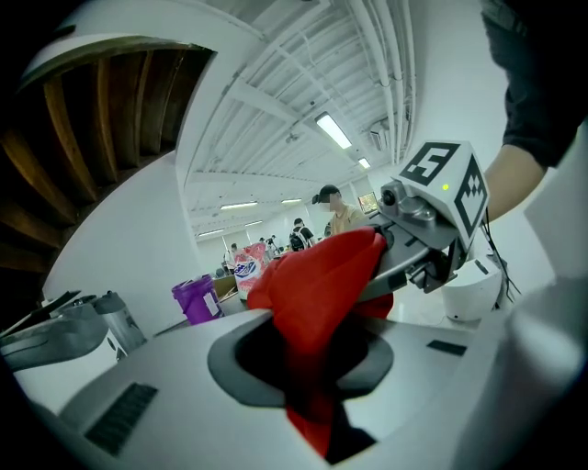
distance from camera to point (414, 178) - 10.5cm
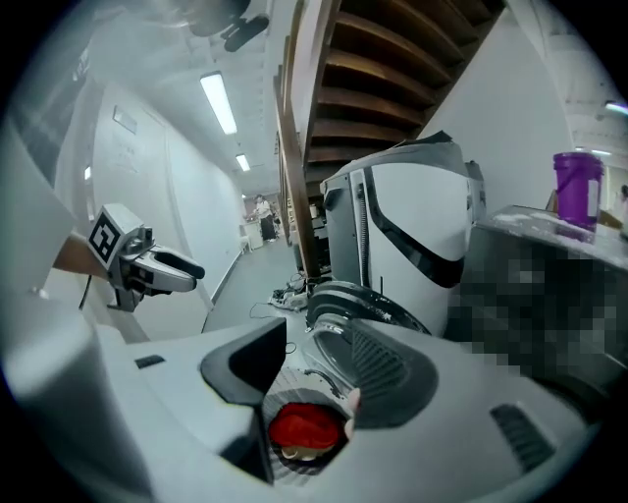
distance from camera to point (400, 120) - 102.4cm
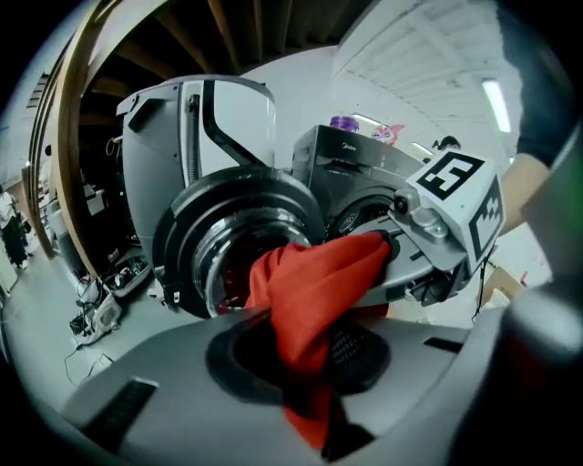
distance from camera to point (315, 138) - 35.8cm
